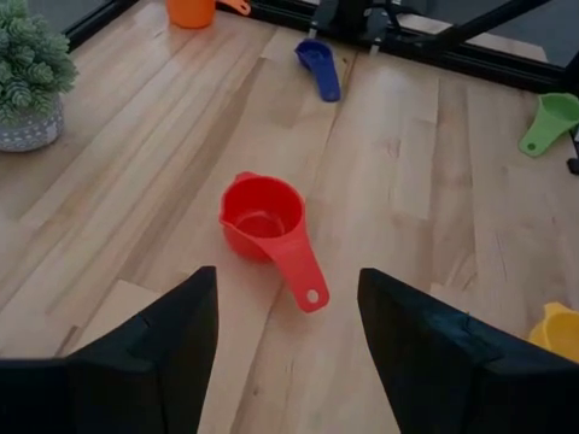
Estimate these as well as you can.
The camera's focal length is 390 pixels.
Prompt: If each object's y is its pixel distance from the top edge of the image, which is farther from zero, the yellow cup at (568,333) or the red cup at (263,206)?
Response: the yellow cup

Prompt: Is the gripper's right side, from the camera's view, the side facing the yellow cup at (568,333)?
Response: yes

Prompt: Seen from the reverse side of a transparent slide of this photo, which side of the yellow cup at (568,333) is the red cup at (263,206) on: left or right?
Response: right

